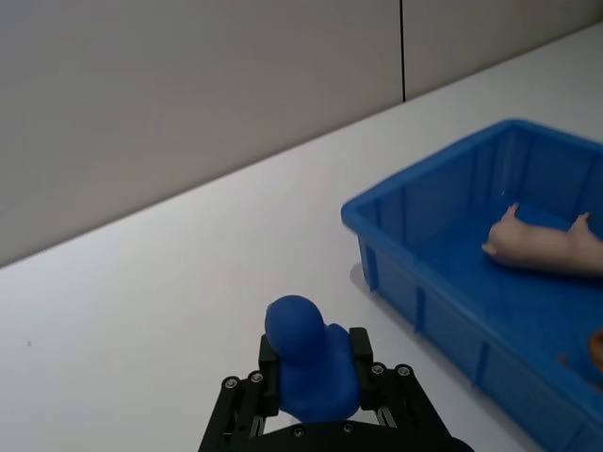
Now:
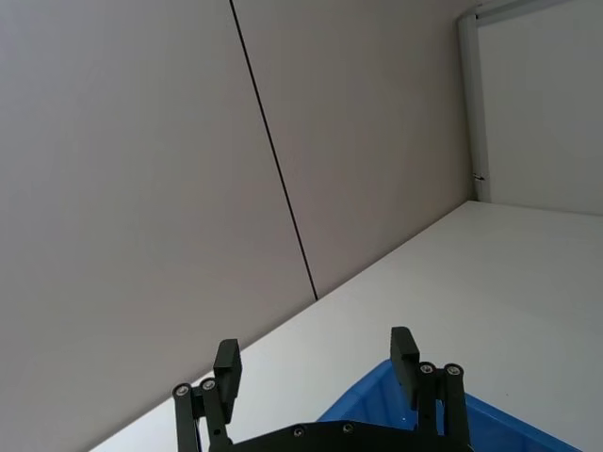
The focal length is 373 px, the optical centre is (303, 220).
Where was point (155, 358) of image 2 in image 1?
[238, 119]
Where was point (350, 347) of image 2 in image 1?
[442, 138]
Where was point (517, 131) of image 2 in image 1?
out of view
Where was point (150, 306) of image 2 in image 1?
[237, 58]
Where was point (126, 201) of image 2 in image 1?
out of view
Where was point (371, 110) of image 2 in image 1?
out of view
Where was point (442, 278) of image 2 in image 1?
[558, 90]
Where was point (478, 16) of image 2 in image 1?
out of view
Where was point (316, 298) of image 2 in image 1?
[403, 99]
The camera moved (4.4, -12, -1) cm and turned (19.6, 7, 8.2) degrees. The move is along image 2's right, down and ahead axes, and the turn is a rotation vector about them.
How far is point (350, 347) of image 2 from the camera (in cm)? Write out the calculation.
Match in image 1: (442, 138)
Lens distortion: small
With the camera's turn undone = (442, 138) rotated by (-19.6, -7, -8.2) degrees = (386, 253)
Shift in y = 253 − 347 = -94 px
Pixels from centre = 253 − 220 = 33 px
Depth = (focal length × move down − pixels from centre × move ahead) / shift = (373 × (-12) − 33 × (-1)) / (-94) = (-4476 − (-33)) / (-94) = -4443 / (-94) = 47.3 cm
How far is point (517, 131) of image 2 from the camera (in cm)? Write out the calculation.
Match in image 1: out of view, so can't triangulate
Depth by eye ≈ 65.3 cm
